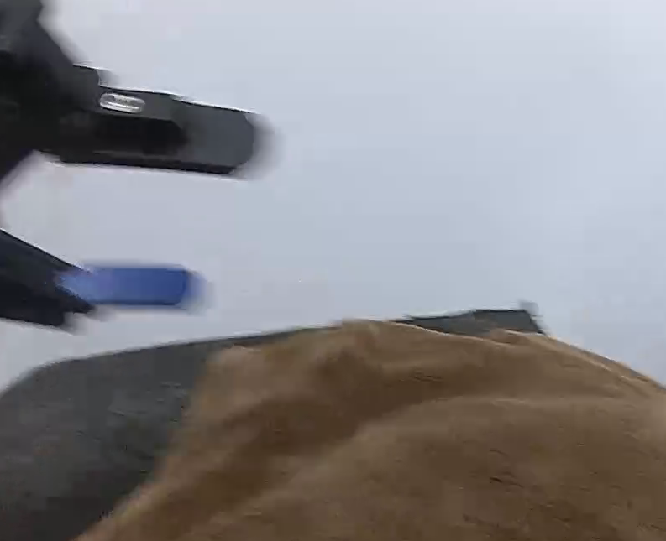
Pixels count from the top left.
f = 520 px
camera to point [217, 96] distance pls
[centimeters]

Estimated at 63.2 cm.

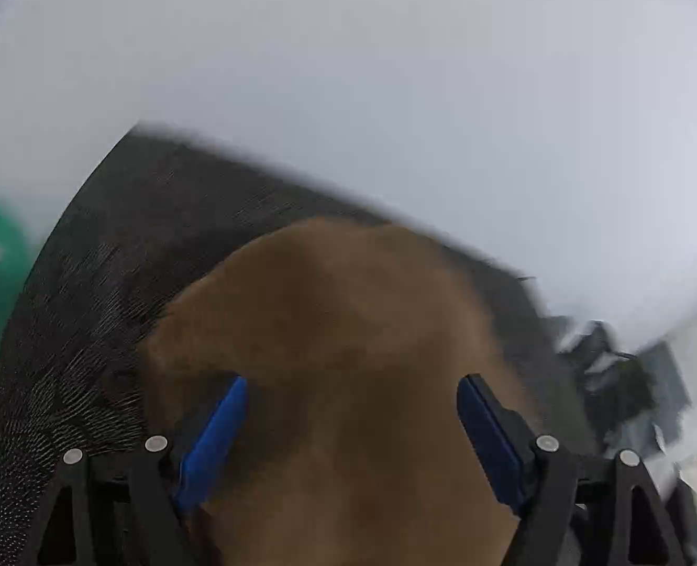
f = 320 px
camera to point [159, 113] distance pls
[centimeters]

Estimated at 29.2 cm.

